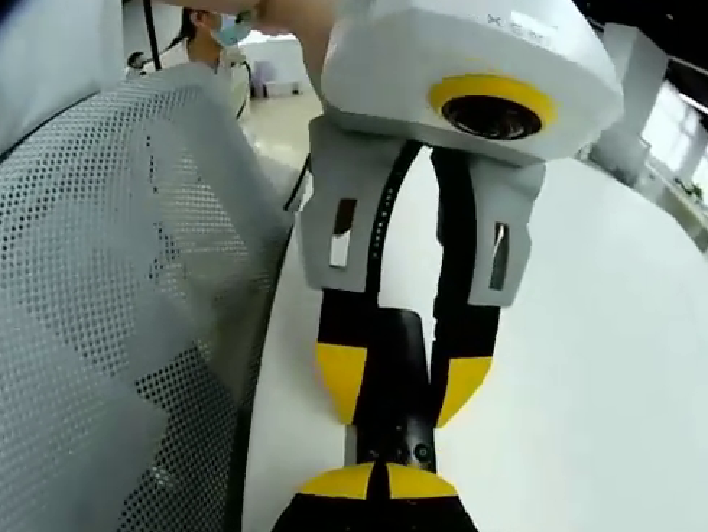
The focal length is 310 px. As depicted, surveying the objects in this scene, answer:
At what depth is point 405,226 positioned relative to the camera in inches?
11.26

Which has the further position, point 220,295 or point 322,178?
point 220,295

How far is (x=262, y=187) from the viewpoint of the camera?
0.245 m

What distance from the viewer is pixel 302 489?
0.077 metres

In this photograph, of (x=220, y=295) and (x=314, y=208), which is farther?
(x=220, y=295)

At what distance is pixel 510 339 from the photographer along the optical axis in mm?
201

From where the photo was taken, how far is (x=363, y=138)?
0.108 meters

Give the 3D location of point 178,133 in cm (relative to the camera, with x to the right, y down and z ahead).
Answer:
(-11.4, -9.0, 16.2)

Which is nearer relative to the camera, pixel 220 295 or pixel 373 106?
pixel 373 106

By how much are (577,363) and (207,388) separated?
10.75 inches

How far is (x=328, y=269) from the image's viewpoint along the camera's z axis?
126 mm

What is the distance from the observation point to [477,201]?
0.116m

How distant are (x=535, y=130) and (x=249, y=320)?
0.205 m

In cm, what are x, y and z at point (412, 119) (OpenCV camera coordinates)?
(1.7, -4.6, 8.6)

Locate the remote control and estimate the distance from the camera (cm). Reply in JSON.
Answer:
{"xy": [399, 379], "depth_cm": 16.4}

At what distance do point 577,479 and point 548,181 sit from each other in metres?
0.476

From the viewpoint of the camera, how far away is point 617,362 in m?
0.189

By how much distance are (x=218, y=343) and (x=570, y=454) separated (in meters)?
0.249
